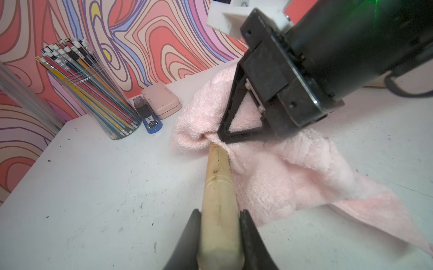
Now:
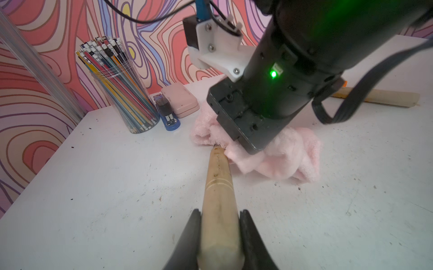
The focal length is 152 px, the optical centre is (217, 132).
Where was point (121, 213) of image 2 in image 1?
[100, 226]
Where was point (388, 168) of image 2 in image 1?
[369, 150]
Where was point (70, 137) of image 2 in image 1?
[46, 150]
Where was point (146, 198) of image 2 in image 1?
[126, 207]
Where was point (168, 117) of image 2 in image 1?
[148, 119]
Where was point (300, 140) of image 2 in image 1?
moved
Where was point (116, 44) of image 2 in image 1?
[81, 46]
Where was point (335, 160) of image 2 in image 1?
hidden
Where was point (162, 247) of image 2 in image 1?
[143, 258]
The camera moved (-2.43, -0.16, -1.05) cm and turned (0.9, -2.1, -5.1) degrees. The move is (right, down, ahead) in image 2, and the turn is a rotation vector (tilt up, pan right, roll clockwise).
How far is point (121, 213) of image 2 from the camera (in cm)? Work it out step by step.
In image 1: (100, 226)
Lens distortion: small, but non-square pixels can throw off triangulation
Depth by eye ≈ 23.7 cm
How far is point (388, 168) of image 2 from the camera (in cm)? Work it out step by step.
In image 1: (369, 150)
Lens distortion: small
Corrected for the turn = (369, 150) rotated by (-0.9, 2.1, 5.1) degrees = (379, 167)
Disparity in x = 379 - 388 = -9 px, too small to triangulate
Depth by eye ≈ 20.8 cm
